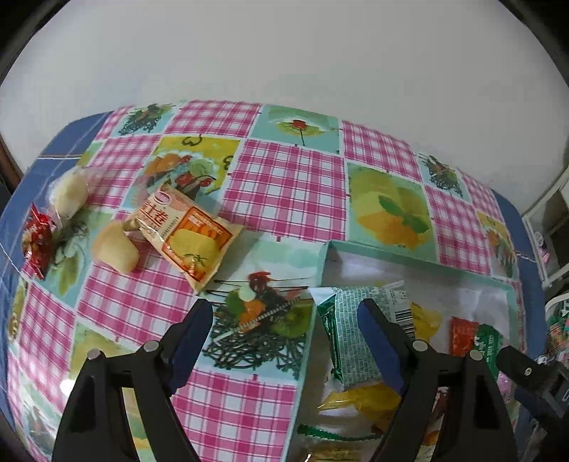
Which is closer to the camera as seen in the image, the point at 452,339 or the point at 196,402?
the point at 196,402

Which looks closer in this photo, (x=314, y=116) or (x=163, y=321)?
(x=163, y=321)

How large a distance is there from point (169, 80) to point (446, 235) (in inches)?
18.70

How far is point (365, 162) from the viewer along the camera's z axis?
254 millimetres

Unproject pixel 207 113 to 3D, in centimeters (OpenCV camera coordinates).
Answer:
(-11.1, -19.0, 26.3)

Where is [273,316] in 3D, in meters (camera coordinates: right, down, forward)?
(-0.008, 0.057, 0.167)

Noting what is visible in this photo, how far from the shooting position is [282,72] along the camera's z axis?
0.242m

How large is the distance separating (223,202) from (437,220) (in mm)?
257

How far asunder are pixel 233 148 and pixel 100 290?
21.5cm

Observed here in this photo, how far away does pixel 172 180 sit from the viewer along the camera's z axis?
0.212 meters

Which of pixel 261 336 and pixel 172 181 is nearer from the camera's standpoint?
pixel 261 336

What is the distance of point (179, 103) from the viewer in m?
0.274

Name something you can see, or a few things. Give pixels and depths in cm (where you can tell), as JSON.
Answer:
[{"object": "orange packet", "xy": [189, 235], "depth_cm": 16.2}, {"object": "green-white packet", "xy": [352, 320], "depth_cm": 12.0}, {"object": "red wrapped sweet", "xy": [37, 238]}]

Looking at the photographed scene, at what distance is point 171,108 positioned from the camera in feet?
0.872

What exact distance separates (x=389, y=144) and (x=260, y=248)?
0.256 metres

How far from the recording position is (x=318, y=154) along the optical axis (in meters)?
0.249

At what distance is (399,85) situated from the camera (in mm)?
223

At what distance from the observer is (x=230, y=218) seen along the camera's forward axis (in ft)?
0.659
